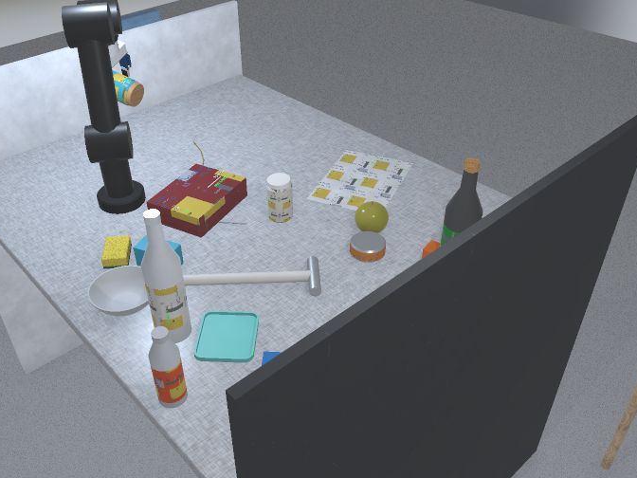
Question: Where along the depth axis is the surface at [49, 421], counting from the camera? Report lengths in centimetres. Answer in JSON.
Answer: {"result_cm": 215}

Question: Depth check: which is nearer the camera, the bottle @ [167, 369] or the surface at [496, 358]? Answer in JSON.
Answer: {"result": "bottle @ [167, 369]"}

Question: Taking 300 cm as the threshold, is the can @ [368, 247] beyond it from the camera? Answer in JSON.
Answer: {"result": false}

